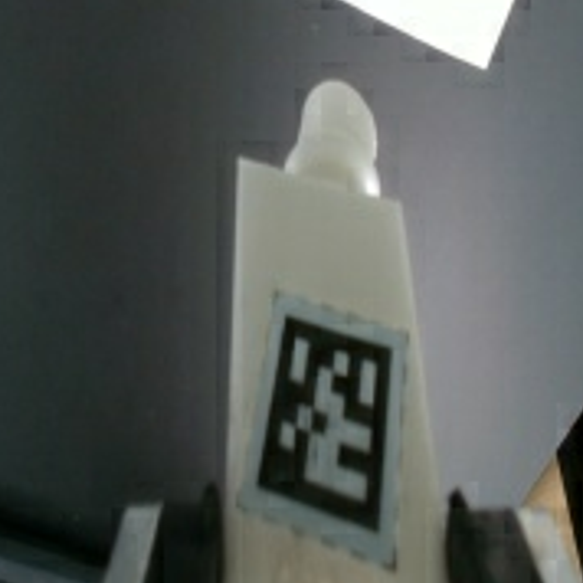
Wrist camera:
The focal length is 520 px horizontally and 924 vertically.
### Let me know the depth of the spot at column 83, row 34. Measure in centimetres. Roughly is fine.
24 centimetres

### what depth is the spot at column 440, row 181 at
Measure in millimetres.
272 millimetres

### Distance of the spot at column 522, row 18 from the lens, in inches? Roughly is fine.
9 inches

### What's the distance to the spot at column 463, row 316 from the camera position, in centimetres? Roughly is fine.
31 centimetres

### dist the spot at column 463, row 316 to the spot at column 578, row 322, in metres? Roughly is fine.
0.07 metres

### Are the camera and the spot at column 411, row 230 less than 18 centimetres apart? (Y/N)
N

